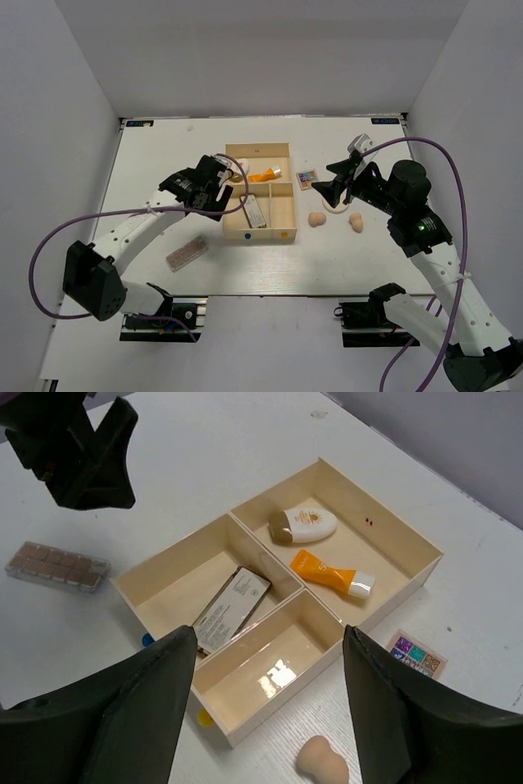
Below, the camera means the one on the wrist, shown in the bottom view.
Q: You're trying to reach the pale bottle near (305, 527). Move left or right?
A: From what I can see, right.
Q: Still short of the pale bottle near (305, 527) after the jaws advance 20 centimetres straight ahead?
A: Yes
